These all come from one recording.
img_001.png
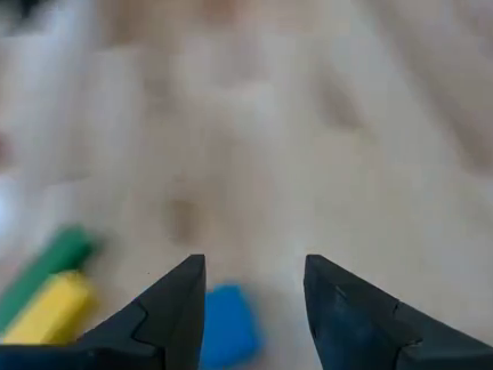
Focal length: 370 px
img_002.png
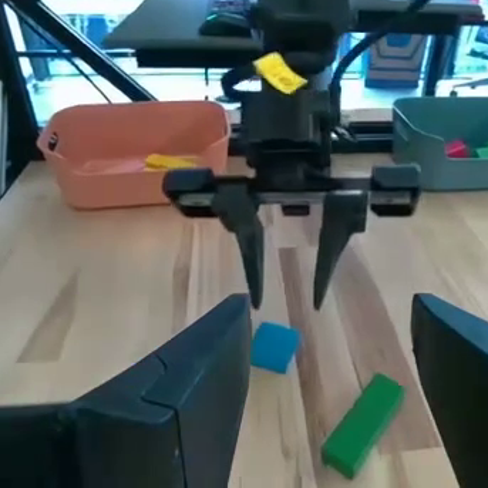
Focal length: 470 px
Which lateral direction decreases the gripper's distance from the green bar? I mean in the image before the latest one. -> left
